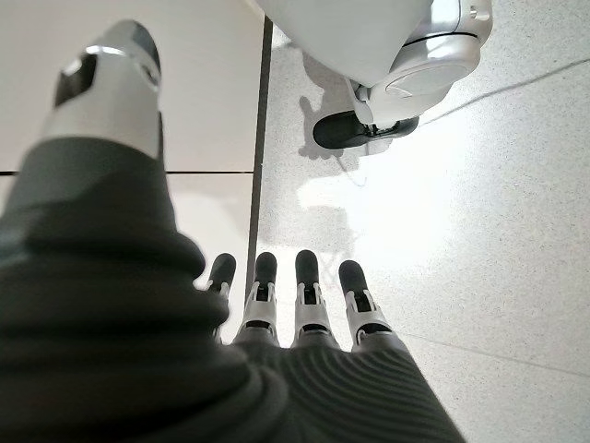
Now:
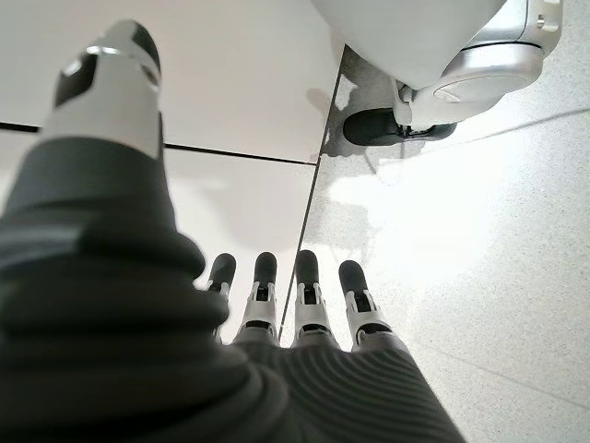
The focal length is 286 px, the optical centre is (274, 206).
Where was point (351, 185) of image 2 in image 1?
[326, 189]
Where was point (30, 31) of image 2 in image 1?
out of view
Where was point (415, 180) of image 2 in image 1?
[384, 177]
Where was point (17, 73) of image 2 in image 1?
out of view
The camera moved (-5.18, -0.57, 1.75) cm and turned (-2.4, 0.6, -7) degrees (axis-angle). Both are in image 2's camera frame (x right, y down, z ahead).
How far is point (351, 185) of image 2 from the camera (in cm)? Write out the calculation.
Same point in image 1: (326, 189)
Lens distortion: small
With the camera's turn undone = (326, 189) rotated by (2.4, -0.6, 7) degrees = (325, 183)
Shift in x = 325 - 351 = -26 px
Pixels from centre = 325 - 274 = 51 px
Depth = (focal length × move right - pixels from centre × move ahead) / shift = (286 × (-5.18) - 51 × 1.75) / (-26) = (-1481.48 - 89.25) / (-26) = -1570.73 / (-26) = 60.4 cm
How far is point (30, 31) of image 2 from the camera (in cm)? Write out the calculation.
Same point in image 1: out of view, so can't triangulate
Depth by eye ≈ 13.0 cm
